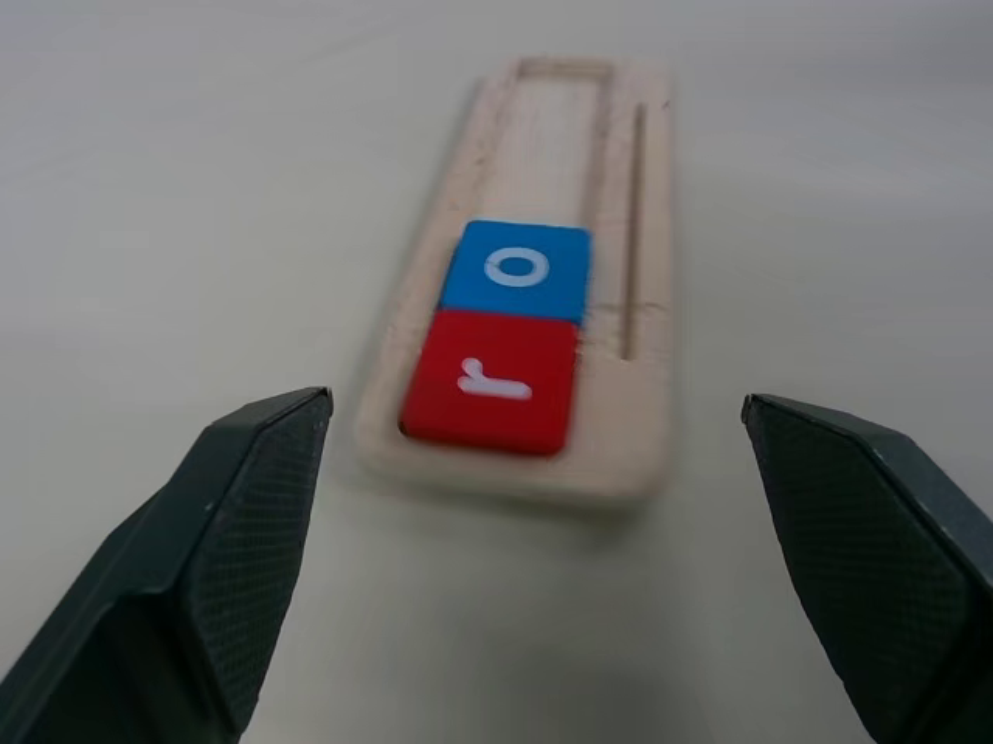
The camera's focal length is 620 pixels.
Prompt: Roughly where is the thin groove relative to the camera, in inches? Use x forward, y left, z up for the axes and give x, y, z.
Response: (6.2, -1.4, 1.4)

